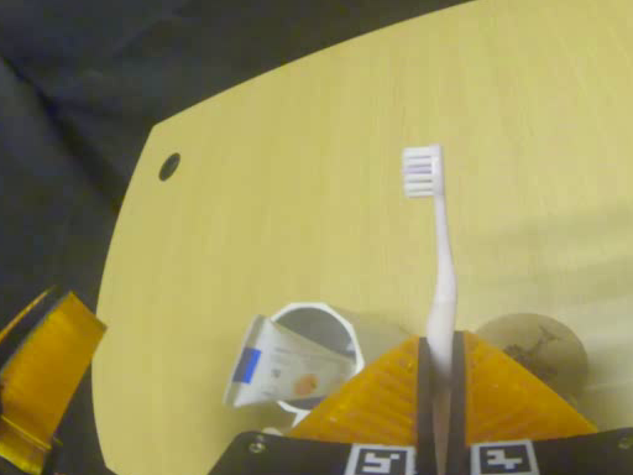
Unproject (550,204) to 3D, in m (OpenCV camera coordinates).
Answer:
(0.173, -0.027, 0.265)

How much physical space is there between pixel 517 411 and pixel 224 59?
2.748 feet

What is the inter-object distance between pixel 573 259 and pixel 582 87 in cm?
19.5

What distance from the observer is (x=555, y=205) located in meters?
0.262

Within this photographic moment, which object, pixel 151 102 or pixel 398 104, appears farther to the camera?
pixel 151 102

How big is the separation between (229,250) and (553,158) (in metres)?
0.345

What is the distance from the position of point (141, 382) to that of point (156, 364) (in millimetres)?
48

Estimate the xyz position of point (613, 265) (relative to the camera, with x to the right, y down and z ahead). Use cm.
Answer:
(19.4, 2.5, 21.8)

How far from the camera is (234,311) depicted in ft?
1.319

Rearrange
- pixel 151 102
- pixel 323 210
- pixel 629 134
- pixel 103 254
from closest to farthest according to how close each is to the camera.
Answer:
pixel 629 134, pixel 323 210, pixel 151 102, pixel 103 254

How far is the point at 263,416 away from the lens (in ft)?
1.081

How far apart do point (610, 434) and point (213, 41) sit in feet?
2.779

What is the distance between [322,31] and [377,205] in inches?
17.79

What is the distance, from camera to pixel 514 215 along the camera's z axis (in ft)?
0.913

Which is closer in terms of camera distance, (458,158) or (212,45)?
(458,158)

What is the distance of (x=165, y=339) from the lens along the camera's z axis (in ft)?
1.495

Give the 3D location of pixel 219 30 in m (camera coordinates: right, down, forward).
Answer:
(-0.212, -0.431, 0.674)

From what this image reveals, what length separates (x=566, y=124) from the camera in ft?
0.934

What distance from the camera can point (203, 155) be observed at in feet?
1.984

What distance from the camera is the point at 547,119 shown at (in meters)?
0.299

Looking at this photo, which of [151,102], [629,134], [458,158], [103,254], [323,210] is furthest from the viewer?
[103,254]

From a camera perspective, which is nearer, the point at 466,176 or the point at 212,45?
the point at 466,176

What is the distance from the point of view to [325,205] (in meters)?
0.395
